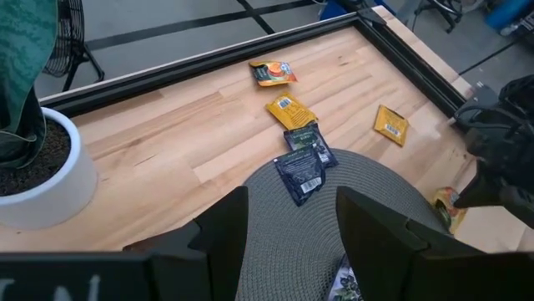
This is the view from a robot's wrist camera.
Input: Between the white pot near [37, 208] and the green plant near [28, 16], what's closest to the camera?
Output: the green plant
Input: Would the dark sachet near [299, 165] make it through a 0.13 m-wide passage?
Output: yes
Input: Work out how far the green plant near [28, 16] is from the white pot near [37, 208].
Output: 15.6 cm
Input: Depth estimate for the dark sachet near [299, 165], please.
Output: 37.6 cm
